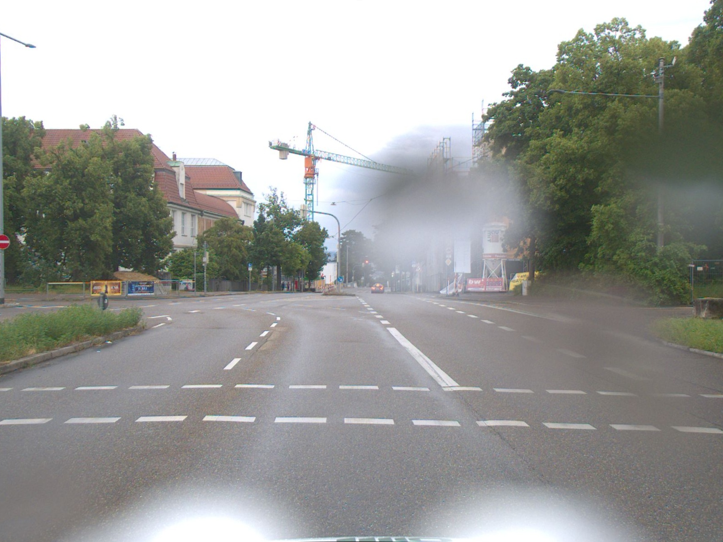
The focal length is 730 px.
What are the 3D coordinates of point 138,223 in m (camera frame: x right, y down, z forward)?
(-17.76, -3.58, 57.88)

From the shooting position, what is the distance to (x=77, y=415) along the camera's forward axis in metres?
7.72

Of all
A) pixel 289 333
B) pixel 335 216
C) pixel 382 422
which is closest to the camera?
pixel 382 422

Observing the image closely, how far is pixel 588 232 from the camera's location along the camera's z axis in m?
40.5

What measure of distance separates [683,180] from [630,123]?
13.9ft

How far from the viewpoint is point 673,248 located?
110ft

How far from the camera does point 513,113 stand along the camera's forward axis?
45.7 m

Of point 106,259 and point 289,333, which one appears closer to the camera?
point 289,333

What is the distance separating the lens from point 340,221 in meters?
54.5

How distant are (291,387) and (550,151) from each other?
3192cm

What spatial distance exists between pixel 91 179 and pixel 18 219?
10.9 meters

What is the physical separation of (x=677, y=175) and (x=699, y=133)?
2511 millimetres

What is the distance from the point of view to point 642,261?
33.7 metres

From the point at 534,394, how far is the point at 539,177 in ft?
99.8

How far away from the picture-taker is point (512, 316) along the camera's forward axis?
26596 millimetres

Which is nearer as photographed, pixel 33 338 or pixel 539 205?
pixel 33 338

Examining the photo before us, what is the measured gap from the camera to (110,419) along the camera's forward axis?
744cm

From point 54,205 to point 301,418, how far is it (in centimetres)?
4596

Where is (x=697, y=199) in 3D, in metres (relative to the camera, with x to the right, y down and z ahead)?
(18.53, -3.76, 40.31)

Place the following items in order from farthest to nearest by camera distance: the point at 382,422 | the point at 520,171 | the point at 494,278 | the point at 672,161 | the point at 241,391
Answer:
the point at 494,278, the point at 520,171, the point at 672,161, the point at 241,391, the point at 382,422

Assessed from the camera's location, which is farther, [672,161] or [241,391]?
[672,161]

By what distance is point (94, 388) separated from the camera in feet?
31.5

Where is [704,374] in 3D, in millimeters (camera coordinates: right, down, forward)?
(5600, 1609, 11954)
